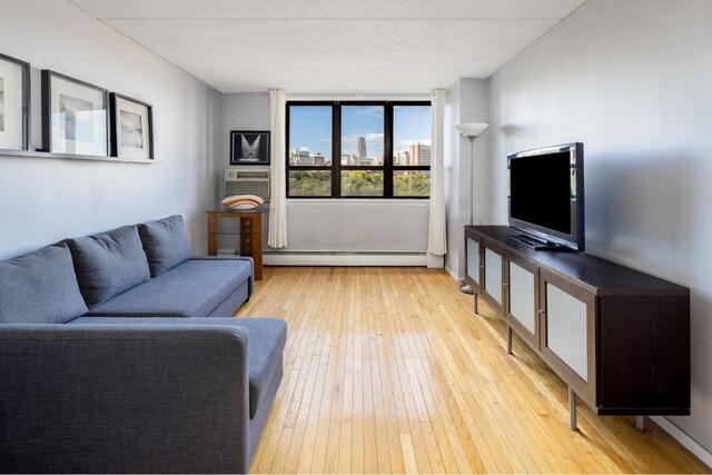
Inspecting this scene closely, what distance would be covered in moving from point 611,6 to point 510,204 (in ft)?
5.22

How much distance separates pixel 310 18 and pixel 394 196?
3275 millimetres

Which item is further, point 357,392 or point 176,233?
point 176,233

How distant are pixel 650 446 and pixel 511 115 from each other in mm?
3144

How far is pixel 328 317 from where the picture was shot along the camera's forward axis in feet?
13.1

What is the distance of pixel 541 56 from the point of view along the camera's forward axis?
3.70 m

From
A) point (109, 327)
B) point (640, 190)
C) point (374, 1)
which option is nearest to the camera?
point (109, 327)

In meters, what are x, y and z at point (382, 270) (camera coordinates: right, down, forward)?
(0.33, 0.43, 6.07)

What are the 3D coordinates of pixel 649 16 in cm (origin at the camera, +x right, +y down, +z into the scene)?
(143, -108, 232)

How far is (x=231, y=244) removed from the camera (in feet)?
20.3

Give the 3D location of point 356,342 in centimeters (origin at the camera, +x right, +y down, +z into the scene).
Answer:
(0, 74, 338)

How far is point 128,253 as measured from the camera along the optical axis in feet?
10.4

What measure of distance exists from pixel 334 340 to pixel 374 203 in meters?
3.09

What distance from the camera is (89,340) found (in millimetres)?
1616

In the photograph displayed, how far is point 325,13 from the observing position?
10.6ft

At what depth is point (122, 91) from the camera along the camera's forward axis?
3.65m

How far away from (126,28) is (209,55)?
870mm

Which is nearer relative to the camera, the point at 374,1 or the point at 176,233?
the point at 374,1

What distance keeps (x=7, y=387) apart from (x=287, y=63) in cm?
375

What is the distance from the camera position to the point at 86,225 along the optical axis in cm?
316

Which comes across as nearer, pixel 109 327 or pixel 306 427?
pixel 109 327

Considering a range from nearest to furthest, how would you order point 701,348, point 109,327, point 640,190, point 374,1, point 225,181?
1. point 109,327
2. point 701,348
3. point 640,190
4. point 374,1
5. point 225,181

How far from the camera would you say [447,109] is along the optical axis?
583 cm
